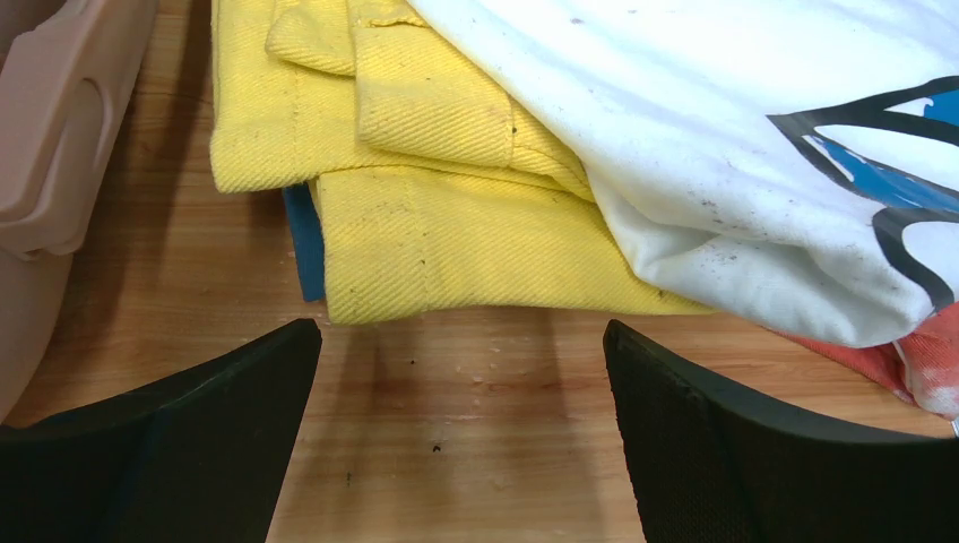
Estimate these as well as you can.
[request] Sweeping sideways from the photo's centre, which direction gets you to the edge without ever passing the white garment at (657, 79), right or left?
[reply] left
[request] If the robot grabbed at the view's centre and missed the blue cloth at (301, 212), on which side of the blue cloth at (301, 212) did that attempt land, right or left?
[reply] right
